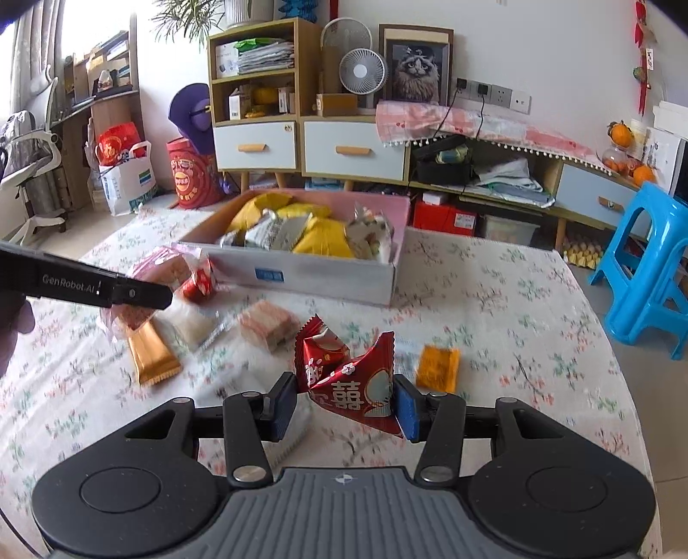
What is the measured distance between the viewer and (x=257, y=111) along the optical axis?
42.57 inches

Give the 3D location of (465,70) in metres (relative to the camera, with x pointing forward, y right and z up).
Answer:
(0.938, 0.466, 0.913)

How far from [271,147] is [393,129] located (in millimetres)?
456

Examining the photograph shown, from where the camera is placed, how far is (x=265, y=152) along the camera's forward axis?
3.582 ft

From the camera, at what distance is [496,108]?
994 mm

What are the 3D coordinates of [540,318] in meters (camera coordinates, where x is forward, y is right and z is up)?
(0.300, 0.210, -0.016)

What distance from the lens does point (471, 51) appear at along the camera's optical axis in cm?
87.6

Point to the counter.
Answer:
(495, 301)

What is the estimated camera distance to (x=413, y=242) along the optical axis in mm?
420

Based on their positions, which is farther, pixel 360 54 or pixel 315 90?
pixel 315 90

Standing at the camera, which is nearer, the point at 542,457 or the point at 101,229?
the point at 542,457

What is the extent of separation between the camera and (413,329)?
287 millimetres

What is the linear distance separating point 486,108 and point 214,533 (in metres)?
1.389

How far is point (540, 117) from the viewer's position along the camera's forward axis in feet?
3.116

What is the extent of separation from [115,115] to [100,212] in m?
0.615

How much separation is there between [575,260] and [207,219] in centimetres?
125.7

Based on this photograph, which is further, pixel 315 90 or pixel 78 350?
pixel 315 90

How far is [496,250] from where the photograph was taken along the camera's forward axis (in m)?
0.412

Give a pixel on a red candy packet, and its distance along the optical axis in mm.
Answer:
(353, 379), 119 mm
